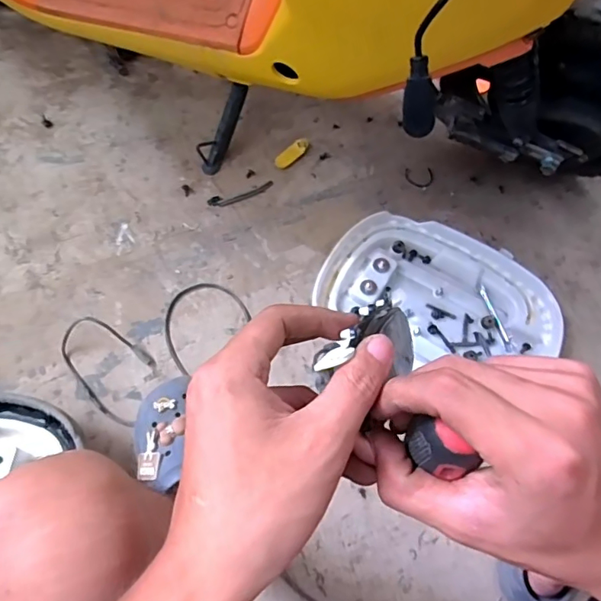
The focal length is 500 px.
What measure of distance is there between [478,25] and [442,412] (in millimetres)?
410

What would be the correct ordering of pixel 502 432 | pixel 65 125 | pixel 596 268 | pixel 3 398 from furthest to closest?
pixel 65 125
pixel 596 268
pixel 3 398
pixel 502 432

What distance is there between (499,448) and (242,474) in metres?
0.10

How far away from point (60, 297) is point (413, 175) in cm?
63.2

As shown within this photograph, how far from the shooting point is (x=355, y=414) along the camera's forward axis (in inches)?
8.20

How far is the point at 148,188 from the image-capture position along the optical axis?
0.88 meters

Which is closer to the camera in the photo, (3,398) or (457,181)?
(3,398)

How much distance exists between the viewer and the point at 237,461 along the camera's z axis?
19.2 cm

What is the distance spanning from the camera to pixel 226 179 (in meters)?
0.89

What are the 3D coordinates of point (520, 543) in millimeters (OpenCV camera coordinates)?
(87, 96, 199)

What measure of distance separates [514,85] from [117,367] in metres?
0.65

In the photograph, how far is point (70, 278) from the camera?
805 mm

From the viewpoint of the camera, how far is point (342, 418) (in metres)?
0.20

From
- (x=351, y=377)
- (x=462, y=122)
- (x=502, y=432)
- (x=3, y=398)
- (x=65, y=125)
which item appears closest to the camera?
(x=502, y=432)

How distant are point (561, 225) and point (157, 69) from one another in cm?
80.5

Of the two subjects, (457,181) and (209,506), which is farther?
(457,181)

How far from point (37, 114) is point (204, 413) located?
949mm

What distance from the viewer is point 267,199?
2.873 ft

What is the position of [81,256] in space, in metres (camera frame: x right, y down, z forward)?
(-0.355, -0.071, 0.819)

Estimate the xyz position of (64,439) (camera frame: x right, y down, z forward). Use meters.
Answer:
(-0.296, 0.175, 0.632)

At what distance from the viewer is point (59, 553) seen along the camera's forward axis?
23.9cm

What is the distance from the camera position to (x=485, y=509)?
0.20m
